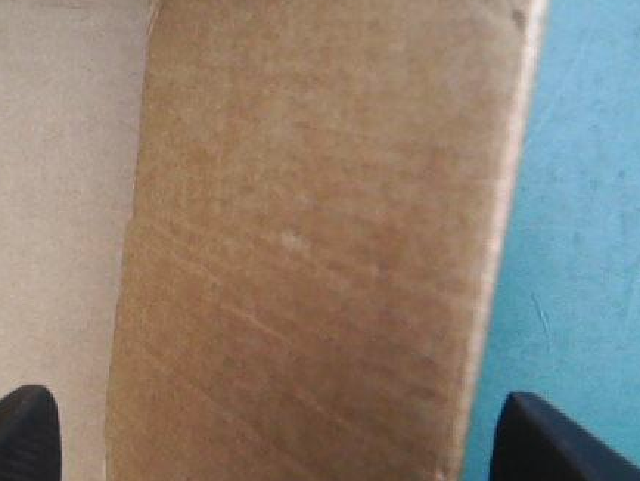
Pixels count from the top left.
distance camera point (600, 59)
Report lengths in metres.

0.198 metres

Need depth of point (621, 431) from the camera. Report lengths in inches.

8.3 inches

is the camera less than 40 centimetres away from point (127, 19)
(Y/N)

Y

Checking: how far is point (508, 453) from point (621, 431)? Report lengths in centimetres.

11.1 centimetres

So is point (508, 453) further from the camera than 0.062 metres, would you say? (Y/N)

Y

